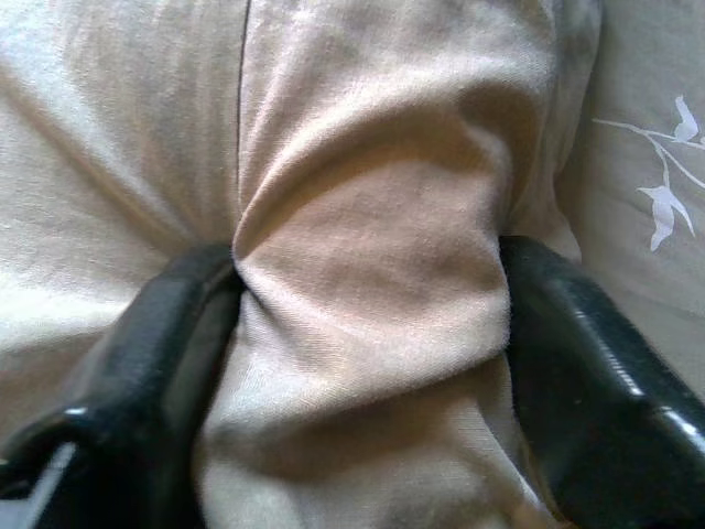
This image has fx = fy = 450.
- What's the range from the camera to pixel (x=346, y=326)?
A: 1.6 inches B: 5.1 inches C: 2.8 inches D: 0.9 inches
- C
- Camera distance of pixel (x=14, y=254)?
A: 1.7 inches B: 6.4 inches C: 12.4 inches D: 3.3 inches
- D
- Let me know the depth of pixel (x=431, y=226).
A: 5.2 inches B: 2.9 inches C: 9.3 inches D: 1.6 inches
- B
- Is pixel (x=28, y=324) less than 1.4 inches from the camera?
A: Yes B: No
- B
- How far back from the lens is pixel (x=236, y=99)?
A: 2.0 inches B: 3.2 inches C: 1.2 inches D: 5.3 inches
- B
- How far back from the lens is pixel (x=506, y=146)?
A: 6.6 inches B: 3.1 inches
- B
- Distance from pixel (x=14, y=254) to pixel (x=236, y=99)?
A: 1.0 inches B: 2.0 inches C: 0.5 inches
- B
- Say whether pixel (x=311, y=333) is located less than 2 inches from the camera that shot this.
A: Yes B: No
- B
